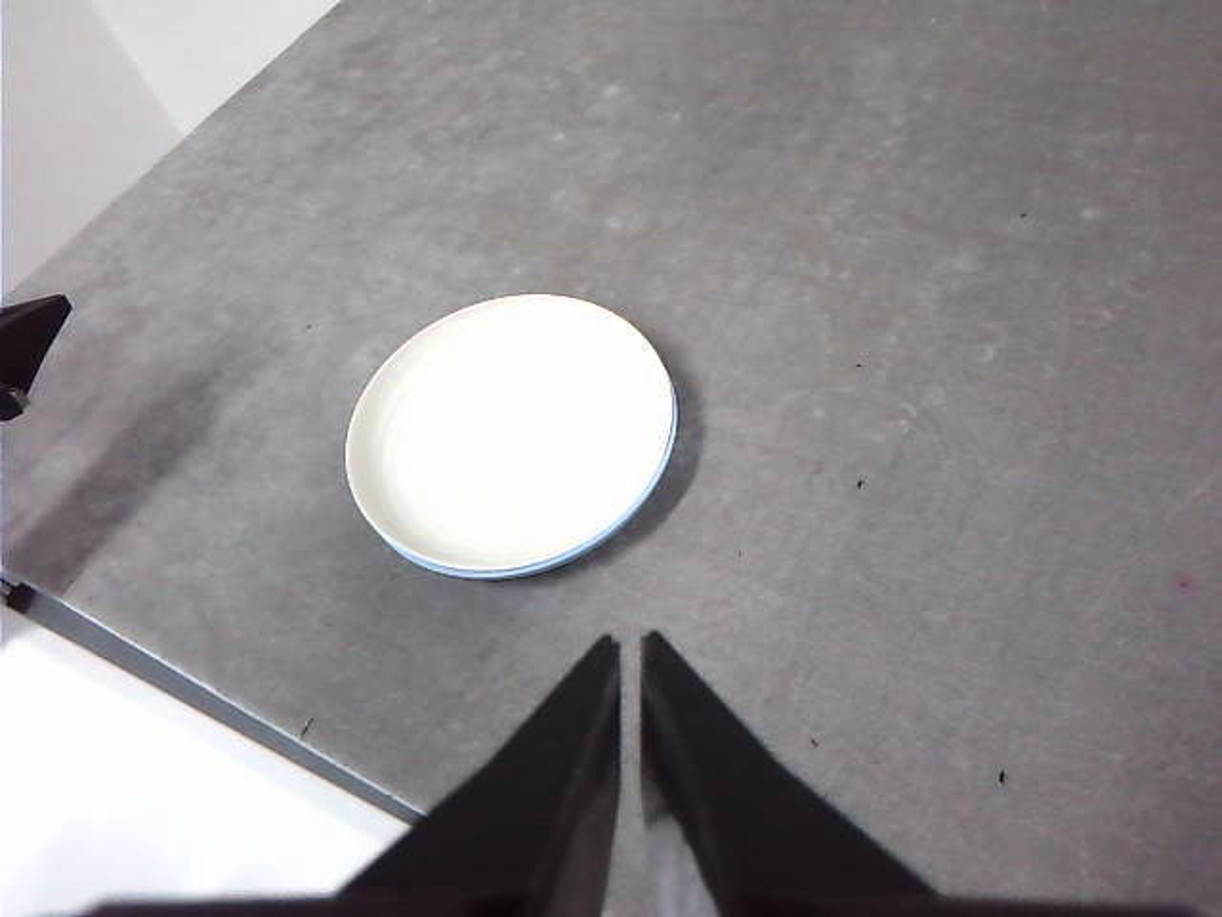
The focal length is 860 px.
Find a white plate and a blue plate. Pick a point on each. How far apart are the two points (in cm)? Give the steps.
White plate: pixel (506, 430), depth ≈ 54.6 cm
Blue plate: pixel (659, 449), depth ≈ 50.2 cm
Offset in the image plane ≈ 9.6 cm
Depth offset = 54.6 − 50.2 = 4.4 cm
Straight-line distance = √(offset in the image plane² + depth offset²) = √(9.6² + 4.4²) = 10.6 cm
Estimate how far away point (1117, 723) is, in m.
0.38
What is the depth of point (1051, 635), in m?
0.41
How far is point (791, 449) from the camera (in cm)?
50.2
